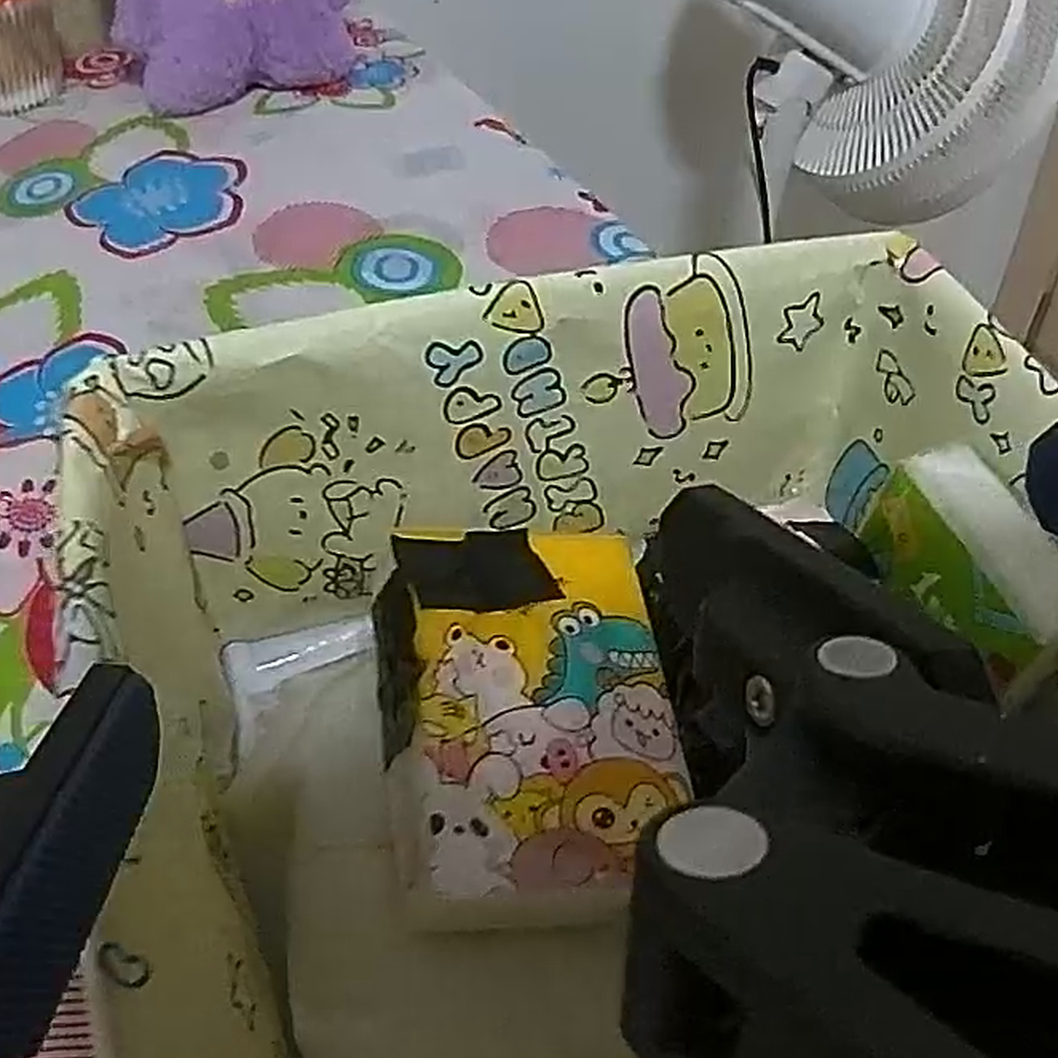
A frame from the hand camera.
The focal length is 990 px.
**Does a push to the right in the image carry the green-and-white pack at pixel (971,567) toward or away from the yellow cartoon tissue pack at pixel (533,730)? Return JSON.**
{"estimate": "away from"}

**Stitching this image onto the right end of a panorama, would the green-and-white pack at pixel (971,567) sit nearer the stitch line than the far edge? Return JSON.**
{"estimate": "no"}

**Would a line sliding down from the top of the photo reach the yellow cartoon tissue pack at pixel (533,730) before the green-and-white pack at pixel (971,567)? Return JSON.**
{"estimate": "no"}

